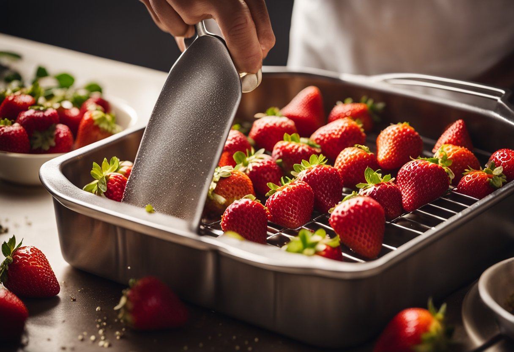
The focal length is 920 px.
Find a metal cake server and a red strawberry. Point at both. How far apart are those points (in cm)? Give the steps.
Metal cake server: at (188, 130), depth ≈ 60.7 cm
Red strawberry: at (151, 306), depth ≈ 55.4 cm
Gap across the image ≈ 11.0 cm
Depth gap = 60.7 - 55.4 = 5.3 cm
Distance = sqrt(gap across the image^2 + depth gap^2) = sqrt(11.0^2 + 5.3^2) = 12.2 cm
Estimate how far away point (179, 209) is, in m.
0.589
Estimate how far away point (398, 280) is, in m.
0.548
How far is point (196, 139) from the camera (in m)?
0.597
